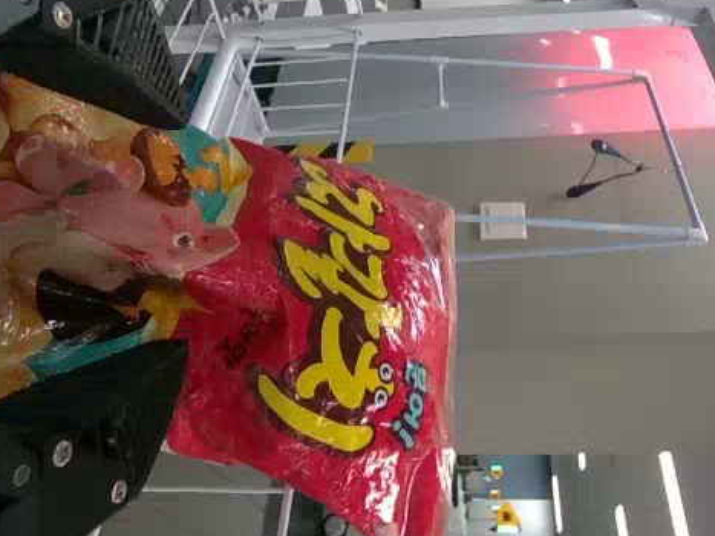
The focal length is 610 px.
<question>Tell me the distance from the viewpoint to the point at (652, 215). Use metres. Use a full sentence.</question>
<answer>As far as I can tell, the point at (652, 215) is 1.49m from the camera.</answer>
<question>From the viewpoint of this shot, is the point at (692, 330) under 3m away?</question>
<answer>yes</answer>
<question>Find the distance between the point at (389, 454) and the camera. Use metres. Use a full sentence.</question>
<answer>Relative to the camera, the point at (389, 454) sits at a depth of 0.21m.</answer>
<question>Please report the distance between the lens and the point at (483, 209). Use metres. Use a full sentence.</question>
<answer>The picture puts the point at (483, 209) at a depth of 1.60m.</answer>
